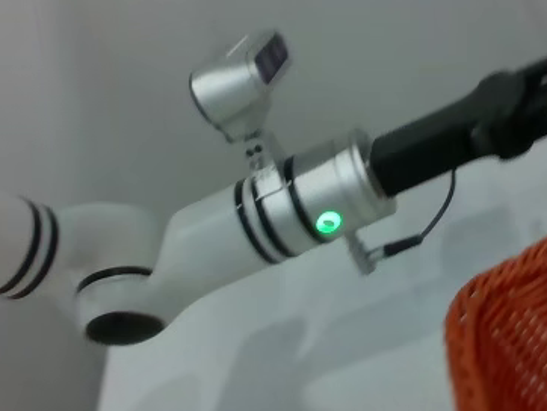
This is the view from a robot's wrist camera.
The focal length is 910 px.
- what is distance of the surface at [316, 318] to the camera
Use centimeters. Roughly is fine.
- 81 centimeters
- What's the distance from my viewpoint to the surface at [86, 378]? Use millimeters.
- 1185 millimeters
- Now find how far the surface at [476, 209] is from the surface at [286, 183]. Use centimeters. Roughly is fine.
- 27 centimeters
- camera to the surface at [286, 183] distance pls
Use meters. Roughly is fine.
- 0.60 meters
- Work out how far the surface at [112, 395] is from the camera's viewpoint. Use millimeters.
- 894 millimeters
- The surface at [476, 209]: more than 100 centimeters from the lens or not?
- no
